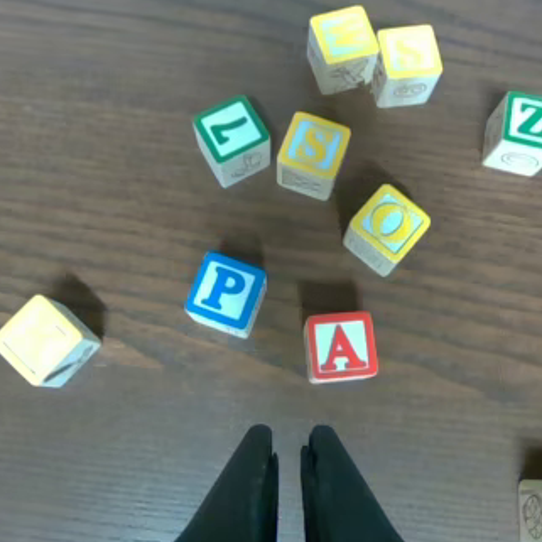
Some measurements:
**Question:** Which side of the yellow block near (407, 46), right or left from the camera's view, is farther from the blue-faced cube near (223, 303) for a hand to reach in?
**Answer:** right

**Question:** To keep a tool well away from the yellow cube near (318, 137), on which side of the blue-faced cube near (223, 303) should it wait, right or left in the image?
**Answer:** left

**Question:** If a gradient fades the image to black at its bottom edge, which of the yellow cube near (318, 137) or the blue-faced cube near (223, 303) would be dimmed more?
**Answer:** the blue-faced cube

**Question:** Which way should the wrist shift in the image, left or right, to go from hovering above the yellow cube near (318, 137) to hovering above the yellow block near (407, 46)?
**Answer:** right

**Question:** Rejecting the object shown higher in the frame, which of the yellow block near (407, 46) or the yellow cube near (318, 137) would be chosen?
**Answer:** the yellow cube

**Question:** Reading the picture as a north-up map, is the yellow block near (407, 46) further north than the blue-faced cube near (223, 303)?
**Answer:** yes

